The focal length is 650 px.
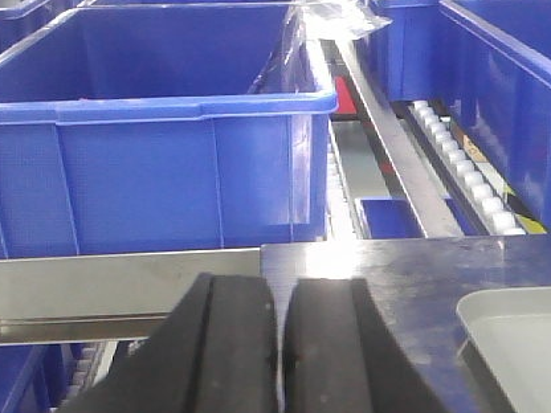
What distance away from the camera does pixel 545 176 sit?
62.8 centimetres

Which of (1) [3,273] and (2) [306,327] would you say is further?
(1) [3,273]

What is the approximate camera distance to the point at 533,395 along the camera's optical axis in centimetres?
36.9

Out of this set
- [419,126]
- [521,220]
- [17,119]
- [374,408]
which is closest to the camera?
[374,408]

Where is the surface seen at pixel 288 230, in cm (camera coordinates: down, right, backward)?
(2.3, 1.2, -60.9)

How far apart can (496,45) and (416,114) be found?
0.303 m

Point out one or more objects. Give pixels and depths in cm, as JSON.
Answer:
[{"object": "brushed steel rail", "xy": [41, 285], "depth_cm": 61.1}]

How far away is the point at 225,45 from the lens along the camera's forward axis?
969mm

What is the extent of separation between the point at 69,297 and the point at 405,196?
0.352m

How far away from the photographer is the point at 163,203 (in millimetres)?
592

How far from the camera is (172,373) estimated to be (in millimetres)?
86

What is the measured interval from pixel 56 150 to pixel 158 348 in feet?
1.659

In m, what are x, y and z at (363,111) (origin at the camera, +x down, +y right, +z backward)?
(-0.141, 0.131, -0.972)

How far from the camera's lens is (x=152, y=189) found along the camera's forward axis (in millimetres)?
586

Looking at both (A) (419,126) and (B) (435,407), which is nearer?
(B) (435,407)

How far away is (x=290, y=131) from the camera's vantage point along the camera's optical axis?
0.567 meters

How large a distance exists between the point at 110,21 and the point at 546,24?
646 millimetres

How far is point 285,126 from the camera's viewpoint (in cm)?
56.3
